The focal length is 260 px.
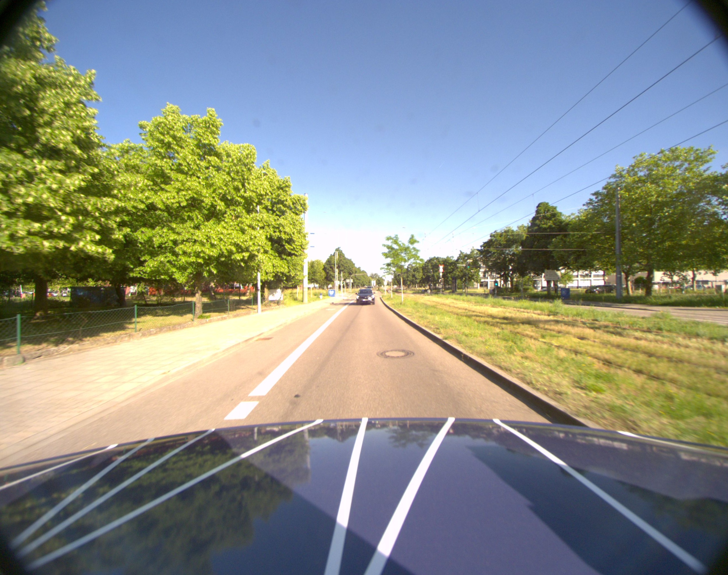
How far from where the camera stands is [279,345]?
26.1ft

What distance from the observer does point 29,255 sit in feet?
14.4

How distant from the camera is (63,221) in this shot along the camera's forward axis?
525 centimetres

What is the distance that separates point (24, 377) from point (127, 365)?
143 centimetres

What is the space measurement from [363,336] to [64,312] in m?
20.6

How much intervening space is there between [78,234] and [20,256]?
1.56m

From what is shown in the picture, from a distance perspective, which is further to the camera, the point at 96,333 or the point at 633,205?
the point at 633,205

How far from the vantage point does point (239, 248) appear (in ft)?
33.1

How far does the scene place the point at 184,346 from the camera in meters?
7.46

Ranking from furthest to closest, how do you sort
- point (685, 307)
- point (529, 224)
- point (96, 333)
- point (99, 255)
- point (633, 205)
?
1. point (529, 224)
2. point (633, 205)
3. point (685, 307)
4. point (96, 333)
5. point (99, 255)

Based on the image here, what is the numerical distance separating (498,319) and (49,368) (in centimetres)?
1597

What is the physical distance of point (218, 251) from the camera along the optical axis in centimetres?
994

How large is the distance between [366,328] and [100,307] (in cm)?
2130

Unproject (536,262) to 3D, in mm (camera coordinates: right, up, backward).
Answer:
(23950, 3952, -35762)

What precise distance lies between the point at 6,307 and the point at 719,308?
5282 centimetres

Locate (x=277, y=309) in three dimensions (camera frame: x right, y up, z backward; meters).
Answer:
(-6.51, -1.40, -18.94)

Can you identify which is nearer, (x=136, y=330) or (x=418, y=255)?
(x=136, y=330)

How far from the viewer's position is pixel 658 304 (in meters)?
22.0

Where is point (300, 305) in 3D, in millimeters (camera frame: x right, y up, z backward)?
(-6248, -1413, -24396)

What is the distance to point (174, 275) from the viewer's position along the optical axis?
1031 centimetres

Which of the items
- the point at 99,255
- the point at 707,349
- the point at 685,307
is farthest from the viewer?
the point at 685,307

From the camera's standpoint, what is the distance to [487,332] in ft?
29.8
